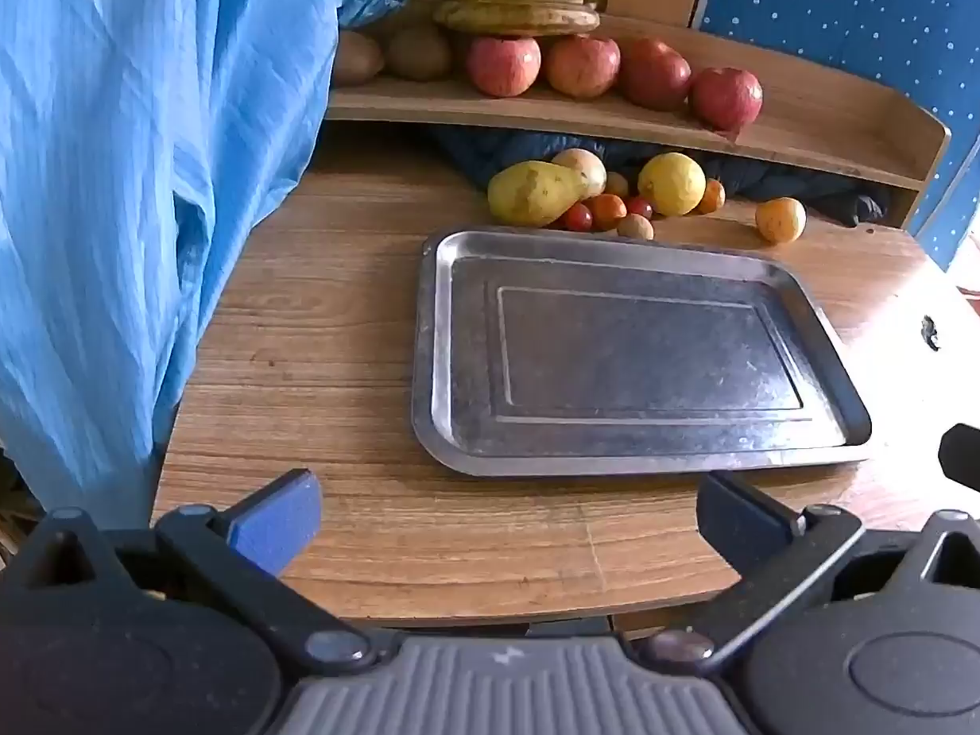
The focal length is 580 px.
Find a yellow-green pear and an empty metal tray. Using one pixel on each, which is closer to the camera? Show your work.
Yellow-green pear: pixel (532, 192), depth ≈ 41.9 cm
Empty metal tray: pixel (650, 350), depth ≈ 37.2 cm
Depths: 37.2 < 41.9
Closer to the camera: empty metal tray
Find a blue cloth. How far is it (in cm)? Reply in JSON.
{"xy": [107, 99], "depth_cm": 21.3}
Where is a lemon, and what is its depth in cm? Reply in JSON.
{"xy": [672, 184], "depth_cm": 45.8}
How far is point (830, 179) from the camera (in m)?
0.52
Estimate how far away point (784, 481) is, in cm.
30.8
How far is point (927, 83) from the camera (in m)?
0.52
